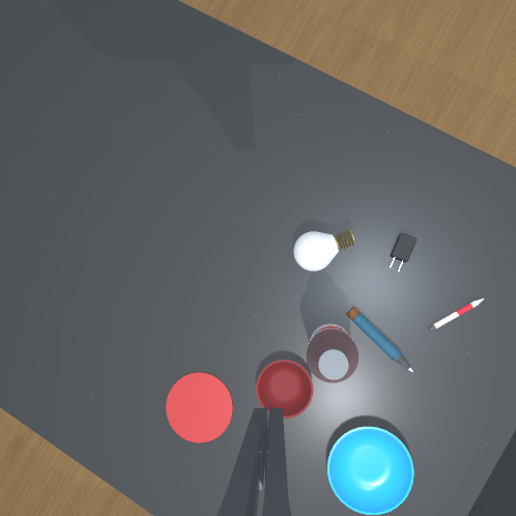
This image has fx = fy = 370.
1. What horizontal-and-vertical displacement aligns the gripper with the bulb at (320, 248)? Reply in plain English.
0.05 m right and 0.04 m up to line up with the bulb at (320, 248).
2. The coaster at (199, 407) is on the left or the right of the end effector? Reply in plain English.
Left, that's it.
3. Robot, is the pen at (454, 315) under 0.2 m from your finger tips?
Nope.
4. Which is nearer to the fingers' tips: the bottle at (332, 357) or the plug at (402, 249)? Reply in plain English.
It's the bottle.
